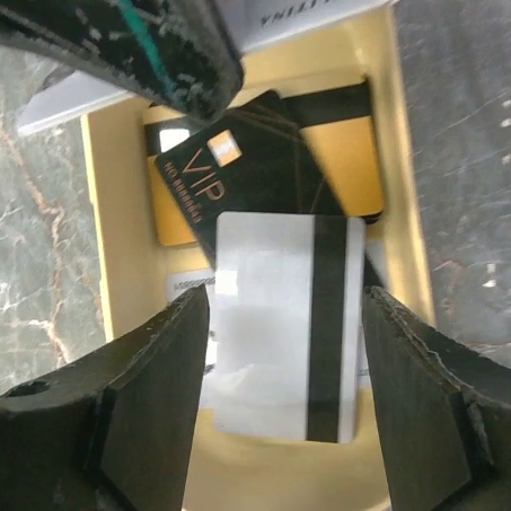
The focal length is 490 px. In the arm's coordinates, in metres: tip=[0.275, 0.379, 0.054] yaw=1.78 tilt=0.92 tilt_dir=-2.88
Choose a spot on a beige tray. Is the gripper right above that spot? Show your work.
Beige tray: at (257, 474)
Where the gripper would land: (292, 289)
Error right in the image ≈ -0.010 m
Error up in the image ≈ -0.063 m
Image right, in the arm's axes = (cos(yaw), sin(yaw)) = (cos(1.78), sin(1.78)) = (-0.208, 0.978)
Image up, in the arm's axes = (-sin(yaw), cos(yaw)) = (-0.978, -0.208)
Move = error right × image right + error up × image up = -0.010 × (-0.208, 0.978) + (-0.063) × (-0.978, -0.208) = (0.064, 0.003) m
New position = tip + move = (0.275, 0.379) + (0.064, 0.003) = (0.339, 0.382) m
Length of the move = √(0.064² + 0.003²) = 0.064 m
Lined up (within 0.02 m)? 0.064 ≥ 0.02, so no
